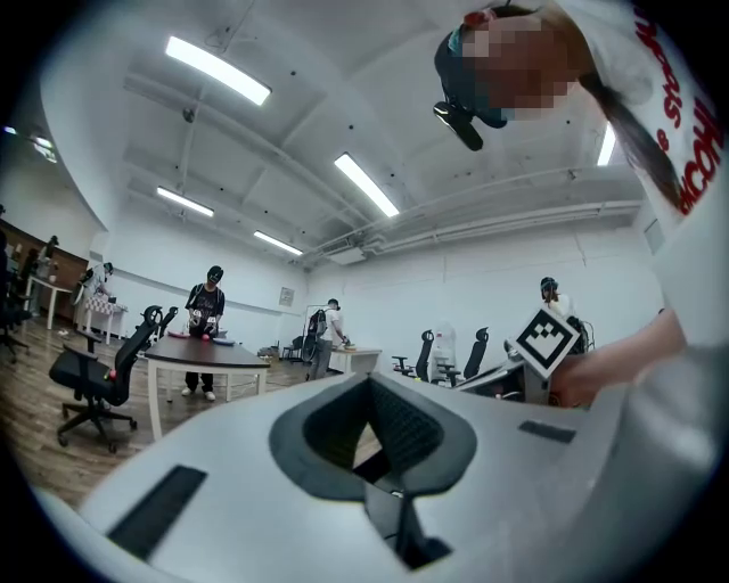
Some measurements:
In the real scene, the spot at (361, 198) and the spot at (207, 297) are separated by 10 ft, point to point.
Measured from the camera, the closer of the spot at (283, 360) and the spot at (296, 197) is the spot at (296, 197).
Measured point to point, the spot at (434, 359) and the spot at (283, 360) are 13 ft apart.
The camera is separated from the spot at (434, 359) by 8 ft.
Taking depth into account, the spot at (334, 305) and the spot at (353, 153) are 8 ft apart.
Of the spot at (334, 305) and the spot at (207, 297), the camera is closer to the spot at (207, 297).
